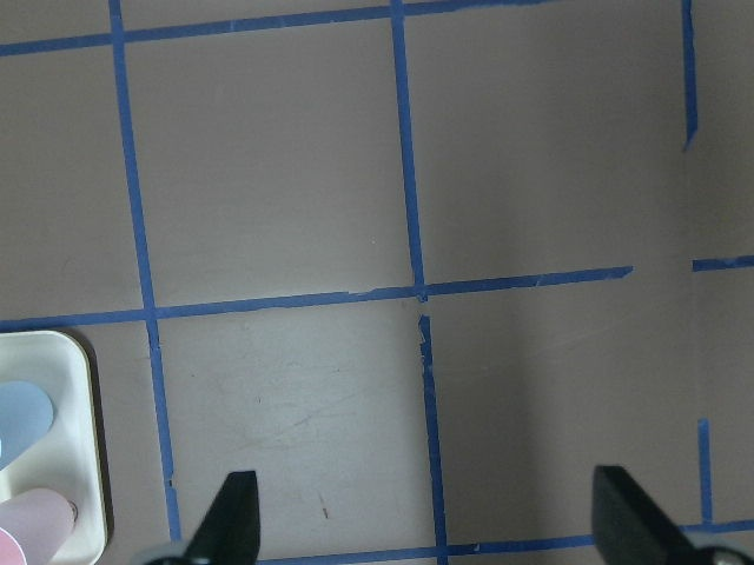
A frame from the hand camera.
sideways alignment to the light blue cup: 0.312 metres to the left.
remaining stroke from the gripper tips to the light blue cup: 0.287 metres.
